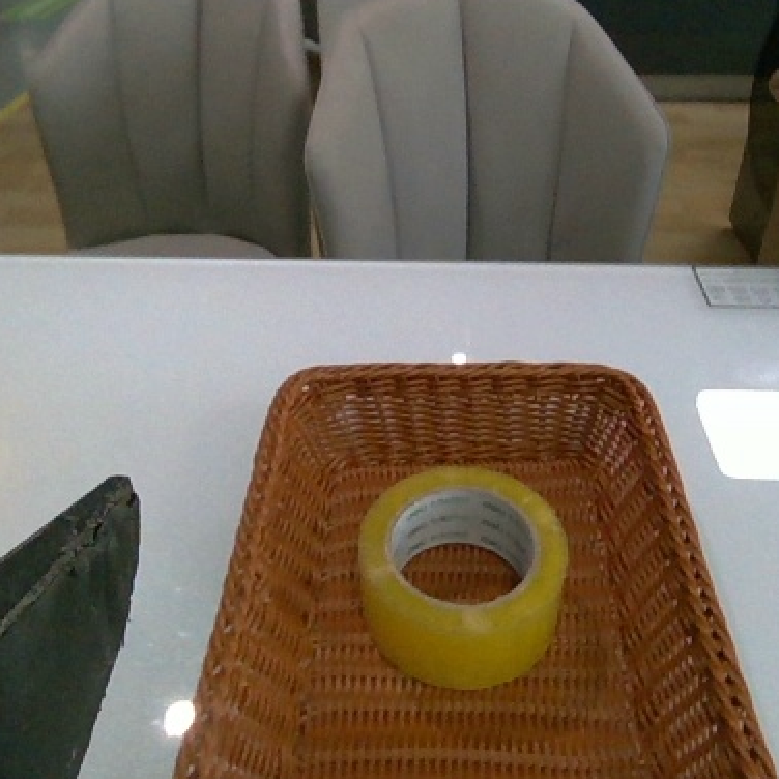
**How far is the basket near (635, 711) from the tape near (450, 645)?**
10.4 centimetres

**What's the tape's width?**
10.3 centimetres

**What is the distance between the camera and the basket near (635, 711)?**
41.8 centimetres

